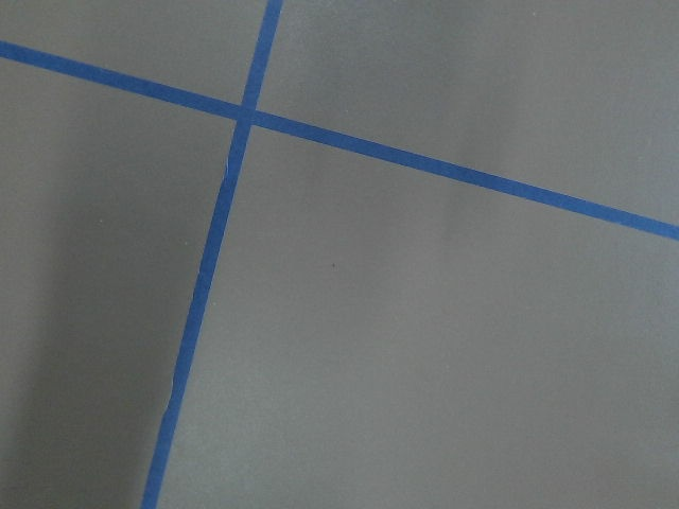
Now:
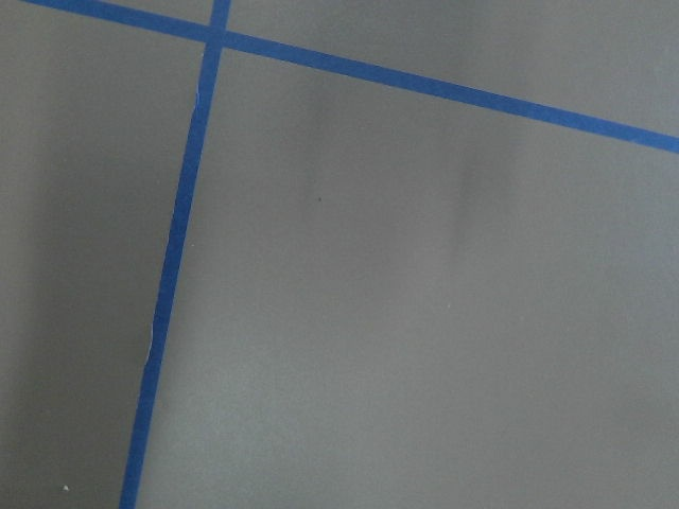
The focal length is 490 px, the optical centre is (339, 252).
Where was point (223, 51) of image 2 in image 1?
[252, 128]
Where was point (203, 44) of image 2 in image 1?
[234, 121]
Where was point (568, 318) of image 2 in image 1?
[554, 381]
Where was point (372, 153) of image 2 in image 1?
[382, 224]
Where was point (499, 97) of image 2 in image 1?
[497, 178]
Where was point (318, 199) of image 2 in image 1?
[331, 264]
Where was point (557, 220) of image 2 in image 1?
[546, 290]
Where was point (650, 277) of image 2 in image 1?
[630, 345]
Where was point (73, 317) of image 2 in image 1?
[99, 365]
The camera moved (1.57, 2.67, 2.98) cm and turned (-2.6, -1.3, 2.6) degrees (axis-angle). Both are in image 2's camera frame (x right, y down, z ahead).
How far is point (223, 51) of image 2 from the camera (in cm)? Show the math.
In image 1: (252, 128)
Lens distortion: small
With the camera's turn undone = (252, 128) rotated by (2.6, 1.3, -2.6) degrees = (256, 108)
Parallax in y = 108 - 51 = 57 px
Pixels from centre = 108 - 252 = -144 px
Depth = (focal length · move down - pixels from centre · move ahead) / parallax = (490 · 2.67 - (-144) · 2.98) / 57 = (1308.3 - (-429.12)) / 57 = 1737.42 / 57 = 30.5 cm
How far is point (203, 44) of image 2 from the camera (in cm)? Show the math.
In image 1: (234, 121)
Lens distortion: small
With the camera's turn undone = (234, 121) rotated by (2.6, 1.3, -2.6) degrees = (238, 102)
Parallax in y = 102 - 44 = 58 px
Pixels from centre = 102 - 252 = -150 px
Depth = (focal length · move down - pixels from centre · move ahead) / parallax = (490 · 2.67 - (-150) · 2.98) / 58 = (1308.3 - (-447)) / 58 = 1755.3 / 58 = 30.3 cm
